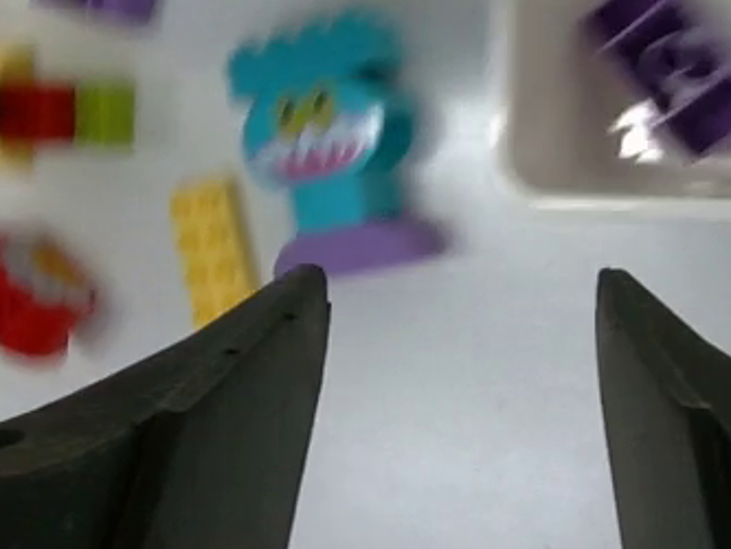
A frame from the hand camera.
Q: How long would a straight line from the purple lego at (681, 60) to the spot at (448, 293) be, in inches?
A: roughly 5.5 inches
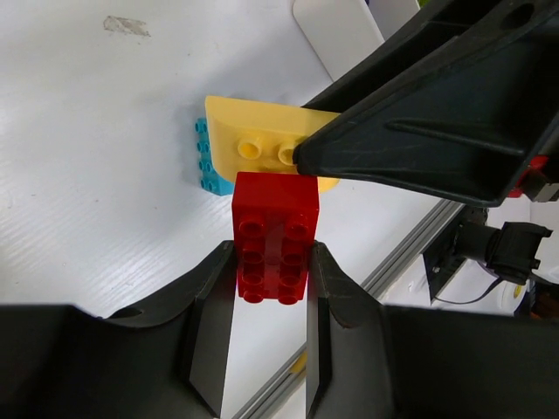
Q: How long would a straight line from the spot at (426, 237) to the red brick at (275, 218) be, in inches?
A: roughly 19.1 inches
